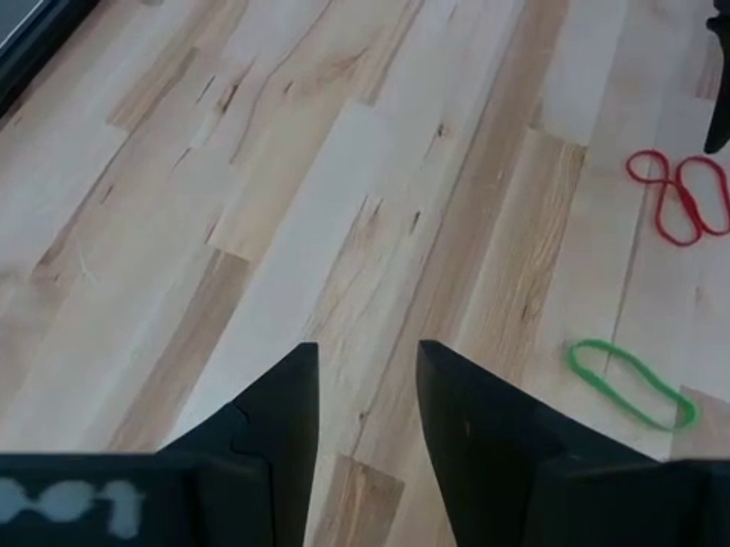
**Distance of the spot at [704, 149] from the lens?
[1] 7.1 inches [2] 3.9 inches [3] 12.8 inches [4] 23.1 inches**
[3] 12.8 inches

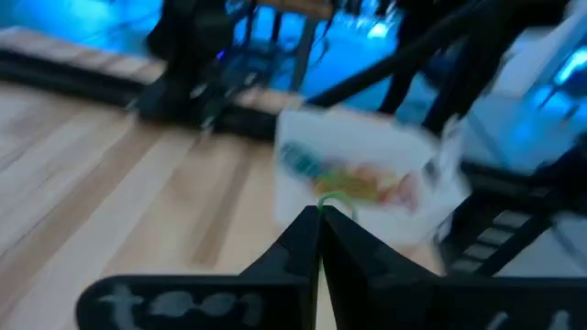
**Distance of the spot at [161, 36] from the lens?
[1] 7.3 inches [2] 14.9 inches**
[2] 14.9 inches

